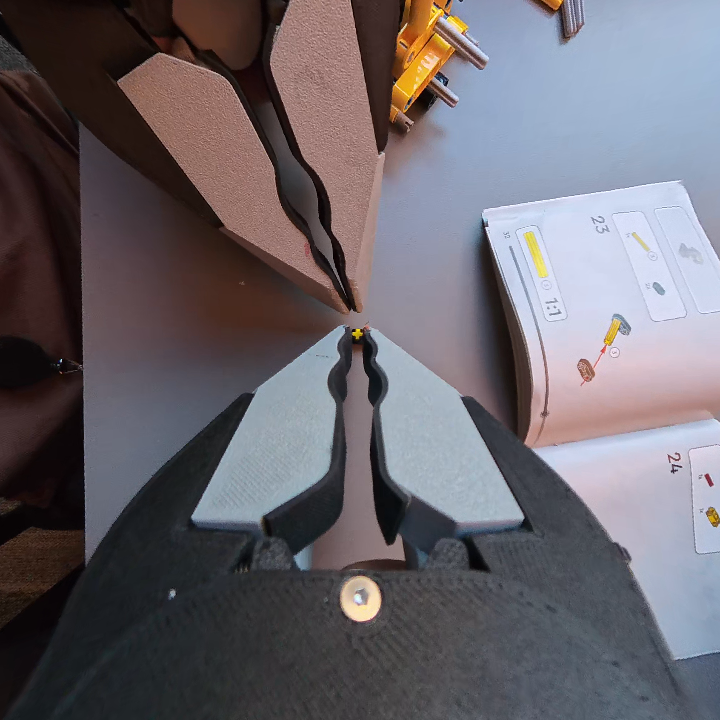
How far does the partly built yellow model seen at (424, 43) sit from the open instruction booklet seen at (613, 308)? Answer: 13.3 cm
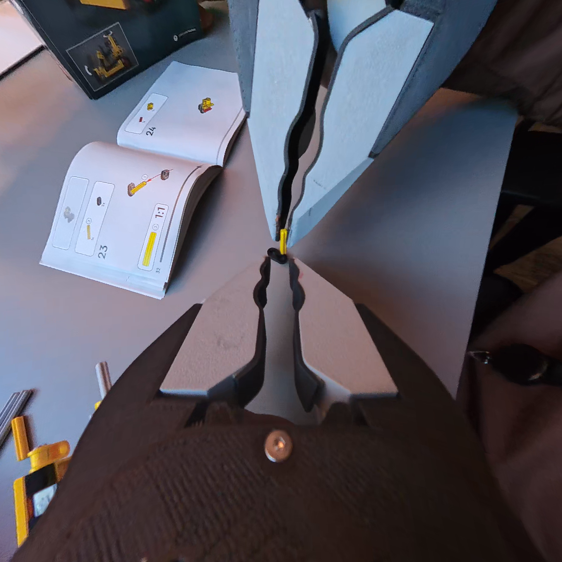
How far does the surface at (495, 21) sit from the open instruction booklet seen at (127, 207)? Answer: 27.6 cm
